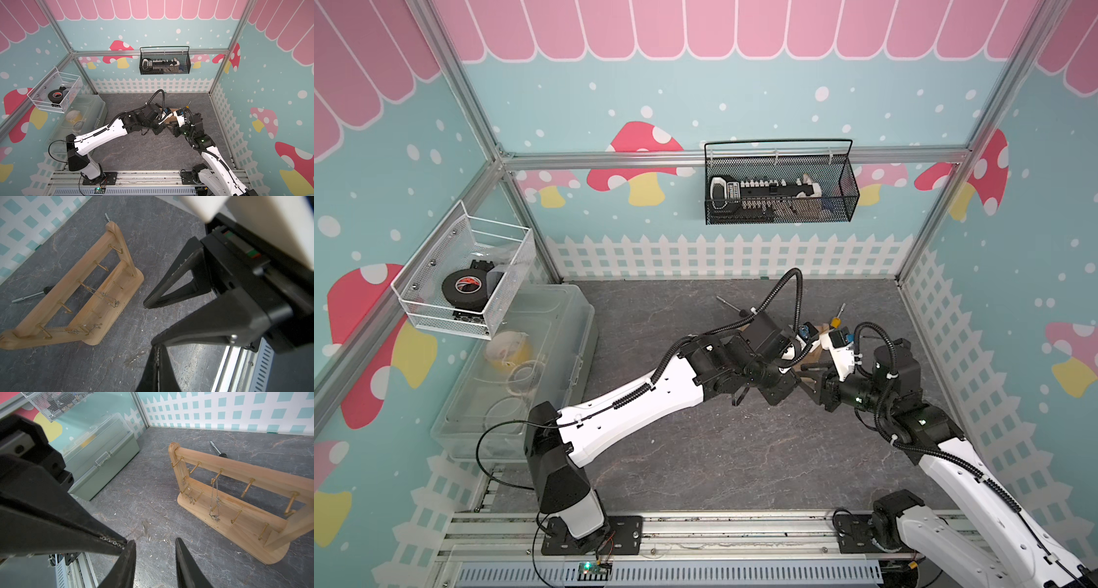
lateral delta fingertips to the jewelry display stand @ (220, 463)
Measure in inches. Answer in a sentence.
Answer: I'd say 4.3 inches right.
